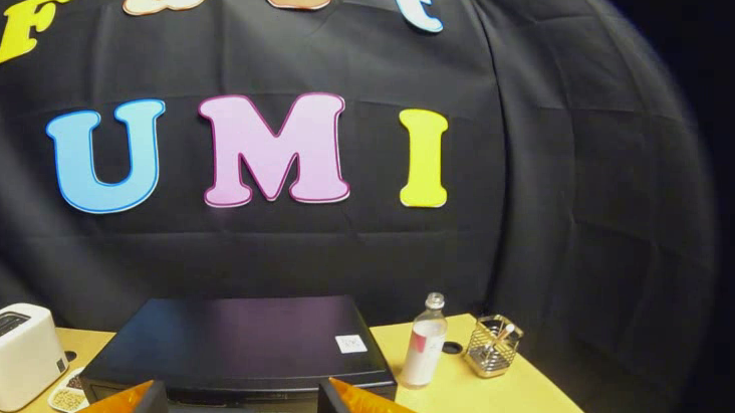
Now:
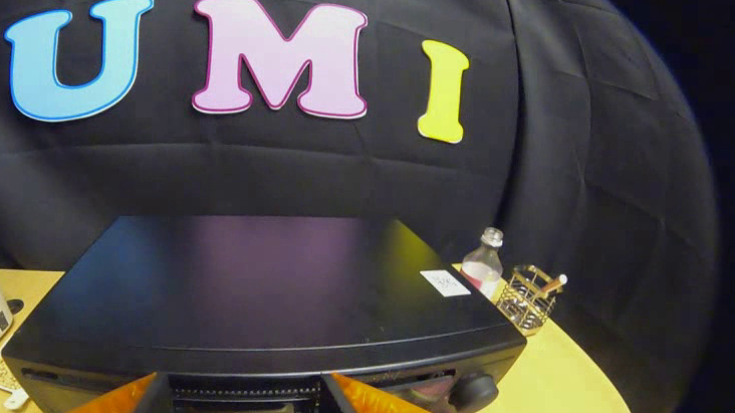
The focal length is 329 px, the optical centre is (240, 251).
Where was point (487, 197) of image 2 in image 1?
[479, 251]
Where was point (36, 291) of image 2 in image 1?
[89, 345]
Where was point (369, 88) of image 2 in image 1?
[351, 170]
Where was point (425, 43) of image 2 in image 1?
[402, 114]
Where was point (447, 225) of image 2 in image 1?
[439, 285]
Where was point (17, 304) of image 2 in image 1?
[72, 354]
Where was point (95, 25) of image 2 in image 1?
[120, 128]
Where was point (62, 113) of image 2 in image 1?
[103, 206]
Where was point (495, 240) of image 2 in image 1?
[436, 303]
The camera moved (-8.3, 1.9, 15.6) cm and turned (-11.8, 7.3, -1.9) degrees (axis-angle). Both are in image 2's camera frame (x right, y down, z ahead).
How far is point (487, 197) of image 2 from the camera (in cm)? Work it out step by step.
In image 1: (479, 251)
Lens distortion: too large to triangulate
Depth by eye: about 76.6 cm
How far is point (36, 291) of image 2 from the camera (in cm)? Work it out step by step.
In image 1: (89, 345)
Lens distortion: too large to triangulate
Depth by eye: about 52.1 cm
